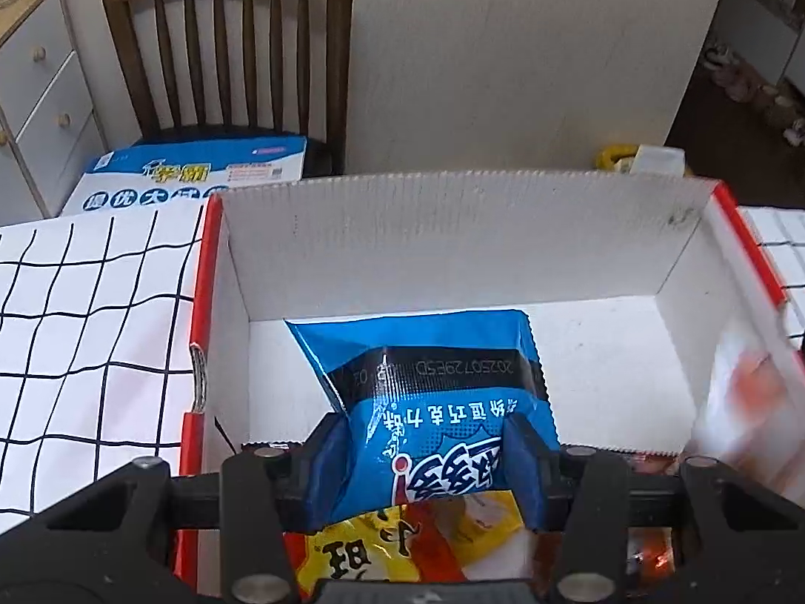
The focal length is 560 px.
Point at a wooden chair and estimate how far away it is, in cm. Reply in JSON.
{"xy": [231, 44], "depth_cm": 87.2}
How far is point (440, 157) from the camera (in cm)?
119.2
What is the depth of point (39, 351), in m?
0.30
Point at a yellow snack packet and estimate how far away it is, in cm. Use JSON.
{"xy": [372, 555], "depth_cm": 20.5}
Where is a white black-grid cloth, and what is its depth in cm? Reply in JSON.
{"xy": [9, 340], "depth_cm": 29.9}
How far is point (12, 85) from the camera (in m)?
0.59
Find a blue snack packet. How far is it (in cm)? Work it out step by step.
Pixel: (438, 385)
Endpoints: (410, 316), (445, 494)
Size in the image = sqrt((445 - 410)^2 + (494 - 316)^2) = 181 px
Physical size: about 5.1 cm
Distance = focal length * physical size / size in the image = 560 * 5.1 / 181 = 15.8 cm
